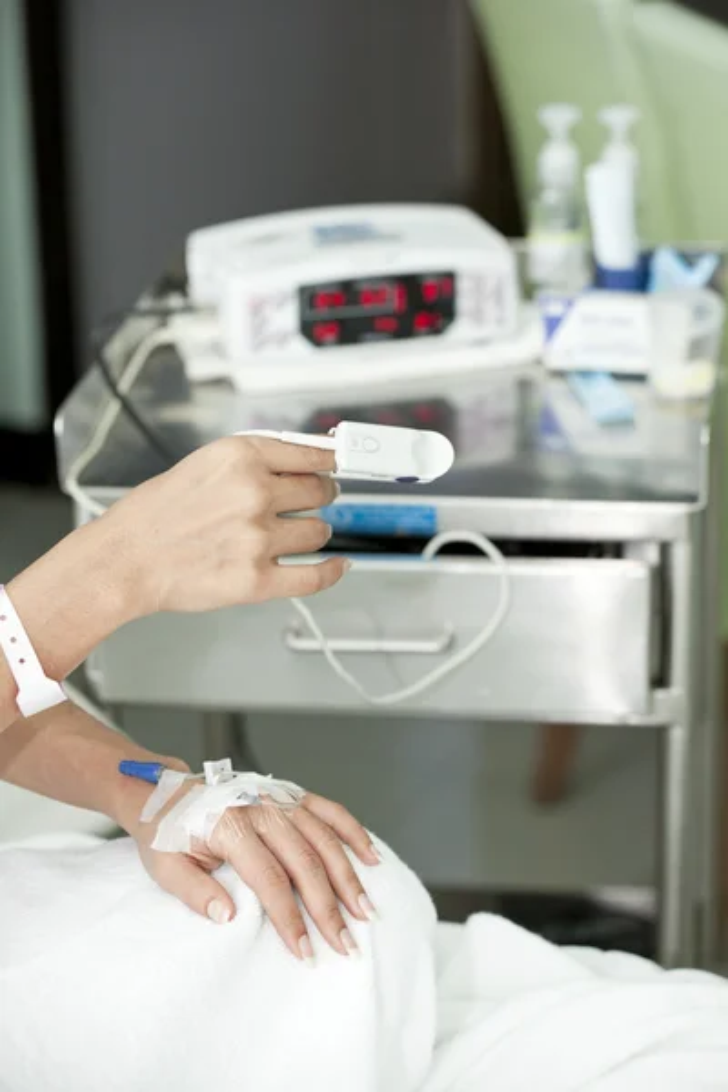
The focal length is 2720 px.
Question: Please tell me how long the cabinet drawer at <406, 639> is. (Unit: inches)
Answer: about 13.7 in

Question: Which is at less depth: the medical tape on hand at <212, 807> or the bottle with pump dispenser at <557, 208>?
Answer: the medical tape on hand

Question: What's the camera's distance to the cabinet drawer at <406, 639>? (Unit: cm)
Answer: about 169.9 cm

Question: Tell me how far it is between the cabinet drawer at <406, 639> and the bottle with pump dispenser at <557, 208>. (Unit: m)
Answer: about 0.498 m

